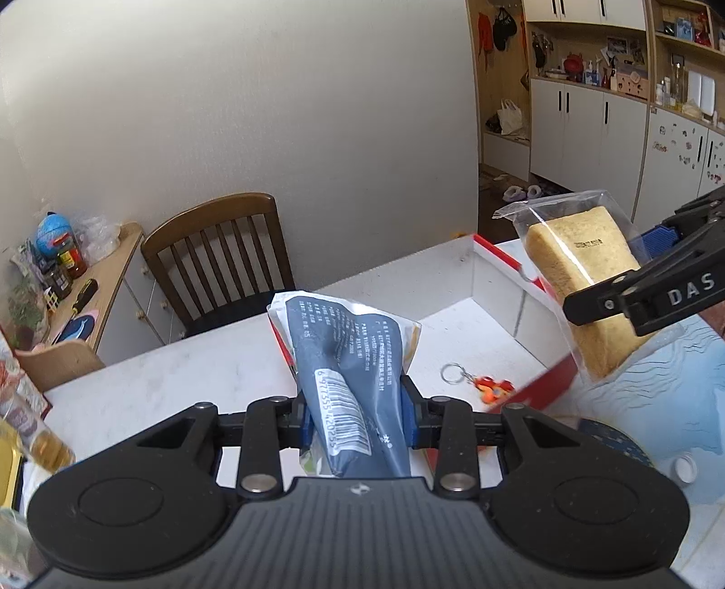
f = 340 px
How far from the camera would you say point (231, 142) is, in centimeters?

around 91.1 centimeters

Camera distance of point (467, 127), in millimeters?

around 1175 millimeters

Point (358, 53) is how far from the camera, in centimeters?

around 88.2 centimeters

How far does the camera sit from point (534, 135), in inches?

around 85.6 inches

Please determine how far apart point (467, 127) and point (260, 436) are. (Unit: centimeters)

around 139.4 centimeters

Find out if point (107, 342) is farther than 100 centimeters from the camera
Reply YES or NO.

NO

